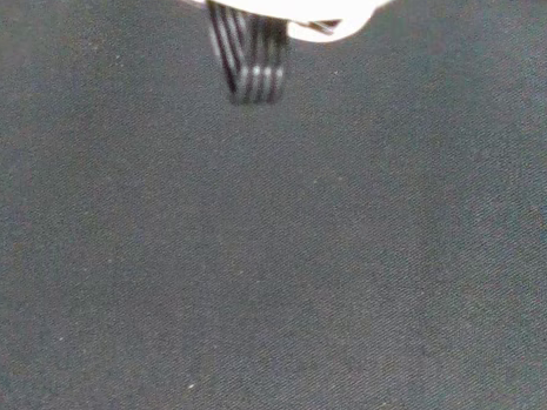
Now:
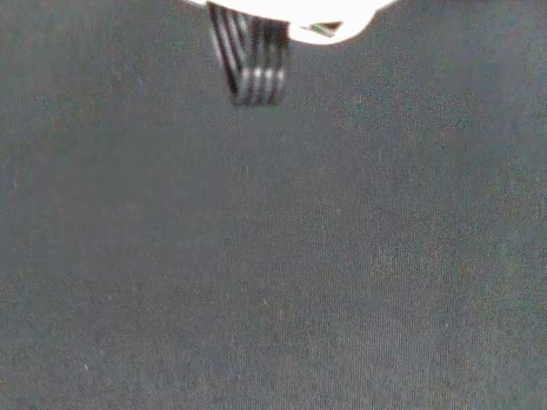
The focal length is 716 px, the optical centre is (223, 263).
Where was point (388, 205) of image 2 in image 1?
[363, 173]
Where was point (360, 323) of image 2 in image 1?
[336, 291]
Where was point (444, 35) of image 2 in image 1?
[417, 5]
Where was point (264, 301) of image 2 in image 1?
[239, 270]
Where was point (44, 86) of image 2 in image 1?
[18, 57]
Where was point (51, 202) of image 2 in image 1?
[25, 173]
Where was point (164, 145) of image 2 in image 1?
[139, 115]
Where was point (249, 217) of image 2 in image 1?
[225, 187]
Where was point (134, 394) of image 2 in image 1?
[109, 365]
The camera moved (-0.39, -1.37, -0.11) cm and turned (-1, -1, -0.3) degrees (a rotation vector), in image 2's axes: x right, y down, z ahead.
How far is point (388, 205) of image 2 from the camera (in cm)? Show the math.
In image 1: (363, 173)
Lens distortion: small
Corrected for the turn = (363, 173) rotated by (1, 1, 0.3) degrees = (377, 161)
Disparity in y = 161 − 205 = -44 px
Pixels from centre = 161 − 263 = -102 px
Depth = (focal length × move down − pixels from centre × move ahead) / disparity = (716 × (-1.37) − (-102) × (-0.11)) / (-44) = (-980.92 − 11.22) / (-44) = -992.14 / (-44) = 22.5 cm
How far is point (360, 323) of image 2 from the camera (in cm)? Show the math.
In image 1: (336, 291)
Lens distortion: small
Corrected for the turn = (336, 291) rotated by (1, 1, 0.3) degrees = (349, 279)
Disparity in y = 279 − 323 = -44 px
Pixels from centre = 279 − 263 = 16 px
Depth = (focal length × move down − pixels from centre × move ahead) / disparity = (716 × (-1.37) − 16 × (-0.11)) / (-44) = (-980.92 − (-1.76)) / (-44) = -979.16 / (-44) = 22.3 cm
